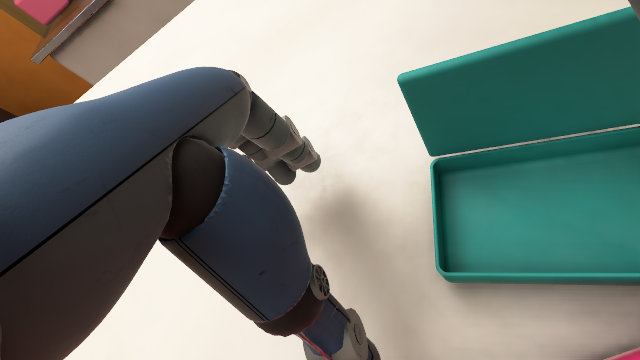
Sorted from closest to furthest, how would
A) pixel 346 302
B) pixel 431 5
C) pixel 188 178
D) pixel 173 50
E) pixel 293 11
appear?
pixel 188 178, pixel 346 302, pixel 431 5, pixel 293 11, pixel 173 50

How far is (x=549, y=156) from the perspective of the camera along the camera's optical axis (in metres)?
0.252

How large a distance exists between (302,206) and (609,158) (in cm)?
26.8

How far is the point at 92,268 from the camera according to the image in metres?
0.074

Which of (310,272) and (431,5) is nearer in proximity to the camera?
(310,272)

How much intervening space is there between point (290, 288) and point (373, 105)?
0.285 m

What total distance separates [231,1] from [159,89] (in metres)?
0.719

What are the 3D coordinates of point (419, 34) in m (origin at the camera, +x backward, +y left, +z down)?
(-0.391, -0.122, -0.178)

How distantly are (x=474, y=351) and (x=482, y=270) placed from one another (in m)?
0.057

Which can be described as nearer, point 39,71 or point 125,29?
point 125,29

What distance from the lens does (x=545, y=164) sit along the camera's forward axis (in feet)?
0.838

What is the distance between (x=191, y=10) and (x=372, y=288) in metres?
0.848

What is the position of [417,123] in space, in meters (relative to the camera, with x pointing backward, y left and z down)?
(-0.239, -0.073, -0.042)

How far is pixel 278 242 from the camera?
127 millimetres

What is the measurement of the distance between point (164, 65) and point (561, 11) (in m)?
0.746

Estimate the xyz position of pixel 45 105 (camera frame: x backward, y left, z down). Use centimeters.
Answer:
(-289.7, 248.4, -67.4)

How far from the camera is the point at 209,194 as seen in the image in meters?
0.110

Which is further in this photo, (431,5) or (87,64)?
(87,64)

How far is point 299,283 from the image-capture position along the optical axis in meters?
0.140

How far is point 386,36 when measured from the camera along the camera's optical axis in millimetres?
419

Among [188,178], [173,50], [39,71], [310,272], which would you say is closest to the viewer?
[188,178]

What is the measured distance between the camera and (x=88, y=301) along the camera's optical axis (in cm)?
7.6

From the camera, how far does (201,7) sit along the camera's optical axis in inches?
31.43
